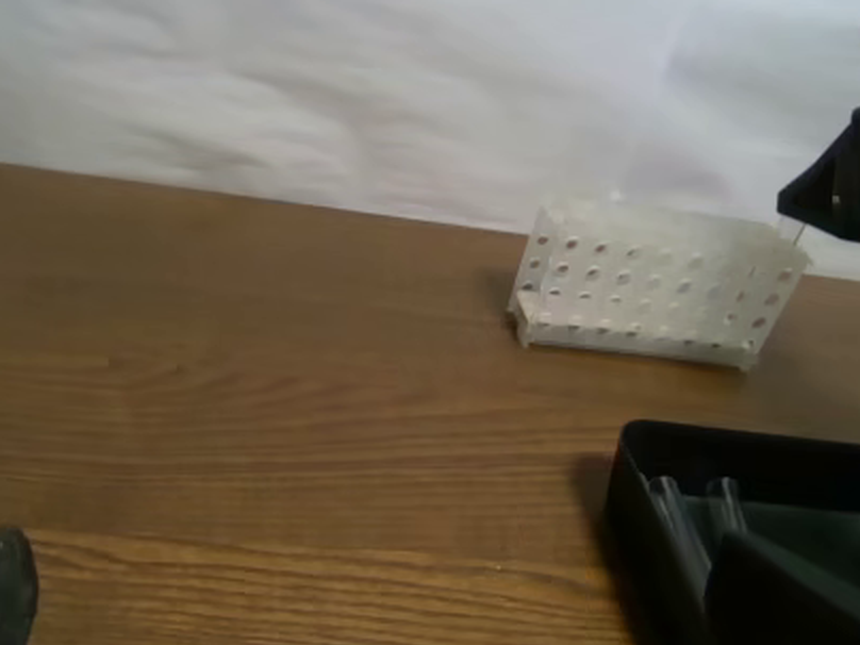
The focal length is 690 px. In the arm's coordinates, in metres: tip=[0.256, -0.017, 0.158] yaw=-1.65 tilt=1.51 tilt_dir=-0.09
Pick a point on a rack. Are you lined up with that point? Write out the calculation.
Rack: pixel (658, 286)
Spot straight below the gripper: below the image
Gap right in the image ≈ 0.208 m
Gap up in the image ≈ 0.352 m
Image right, in the arm's axes = (cos(yaw), sin(yaw)) = (cos(-1.65), sin(-1.65)) = (-0.079, -0.997)
Image up, in the arm's axes = (-sin(yaw), cos(yaw)) = (0.997, -0.079)
Move = gap right * image right + gap up * image up = 0.208 * (-0.079, -0.997) + 0.352 * (0.997, -0.079) = (0.335, -0.235) m
New position = tip + move = (0.256, -0.017) + (0.335, -0.235) = (0.591, -0.252) m
Length of the move = sqrt(0.335^2 + (-0.235)^2) = 0.409 m
Lined up (within 0.02 m)? 0.409 >= 0.02, so no
